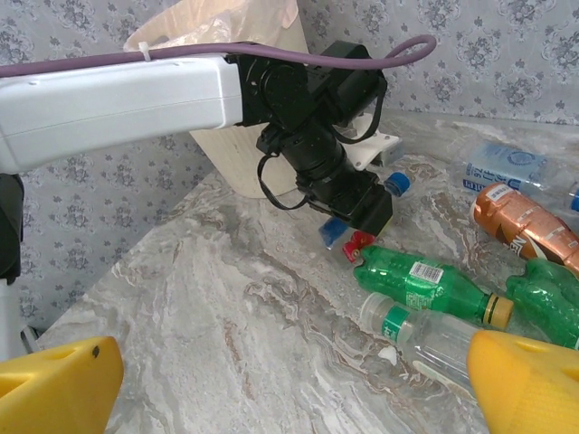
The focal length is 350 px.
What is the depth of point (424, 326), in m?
0.336
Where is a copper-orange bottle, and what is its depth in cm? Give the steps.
Location: (536, 234)
Opposite edges: (516, 253), (546, 209)
Size in the image = sqrt((546 - 516)**2 + (253 - 209)**2) = 53 px
True size ~ 5.4 cm
Distance = focal length * true size / size in the image = 350 * 5.4 / 53 = 35.7 cm
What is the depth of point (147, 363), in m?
0.492
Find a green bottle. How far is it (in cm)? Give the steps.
Location: (419, 282)
Opposite edges: (427, 308), (441, 264)
Size in the image = sqrt((441 - 427)**2 + (308 - 264)**2) = 46 px
True size ~ 4.8 cm
Distance = focal length * true size / size in the image = 350 * 4.8 / 46 = 36.5 cm
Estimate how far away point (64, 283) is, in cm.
67.4
